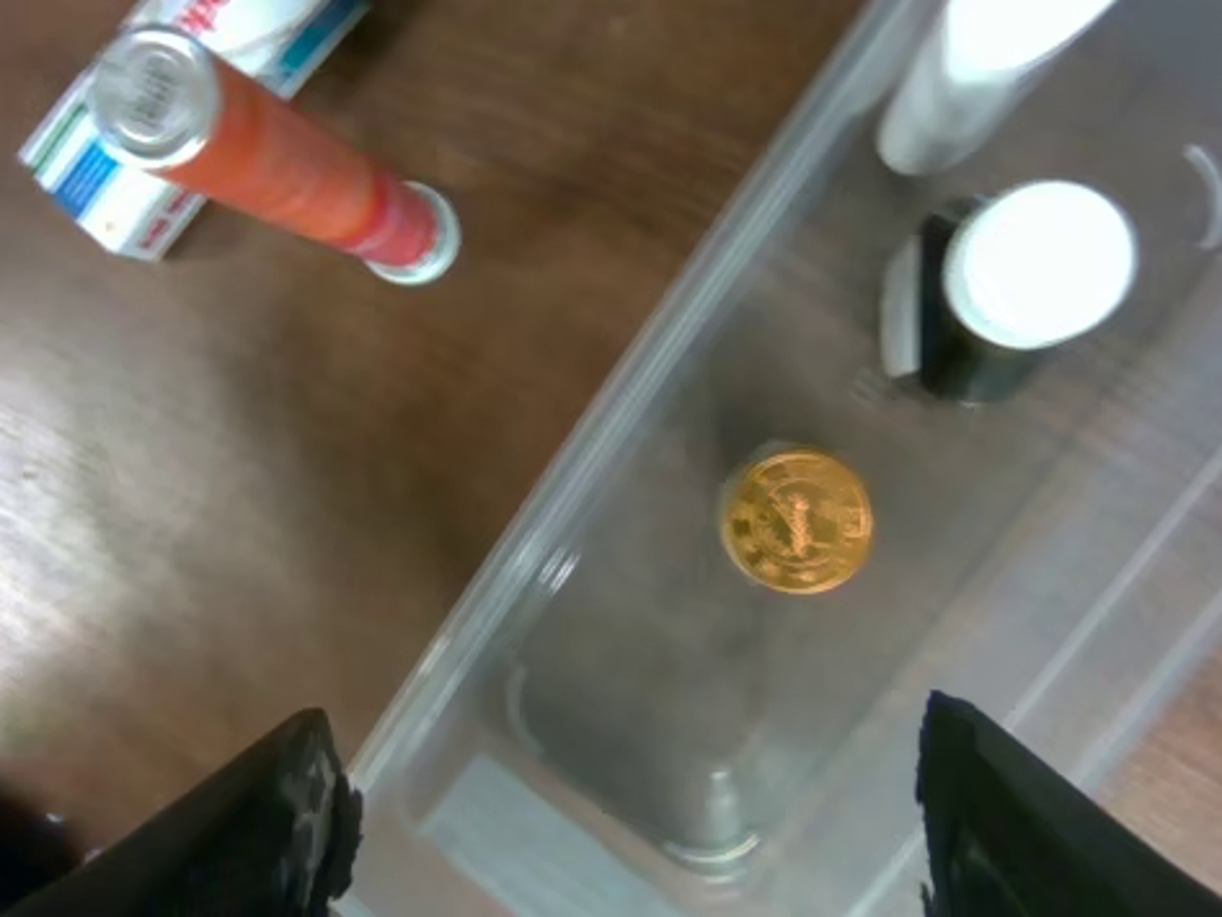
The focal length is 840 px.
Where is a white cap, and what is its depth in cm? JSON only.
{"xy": [1042, 254], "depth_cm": 15.7}
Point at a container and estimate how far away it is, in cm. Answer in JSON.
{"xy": [1094, 504], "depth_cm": 26.6}
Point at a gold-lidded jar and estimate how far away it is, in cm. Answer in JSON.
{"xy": [794, 515], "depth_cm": 22.4}
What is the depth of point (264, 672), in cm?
31.1
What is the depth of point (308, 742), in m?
0.09
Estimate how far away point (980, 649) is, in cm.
27.3
